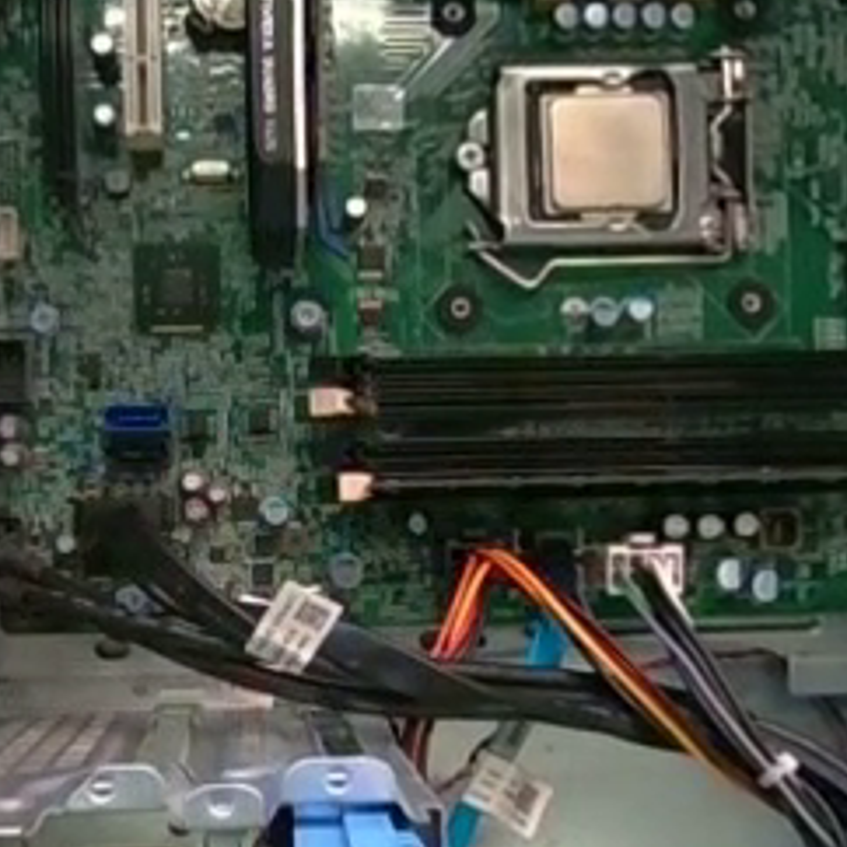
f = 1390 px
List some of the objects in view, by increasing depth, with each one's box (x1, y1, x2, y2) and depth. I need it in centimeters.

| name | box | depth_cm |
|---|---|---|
| blue plastic part | [102, 402, 175, 469] | 34.7 |
| silver CPU processor | [458, 52, 749, 259] | 35.0 |

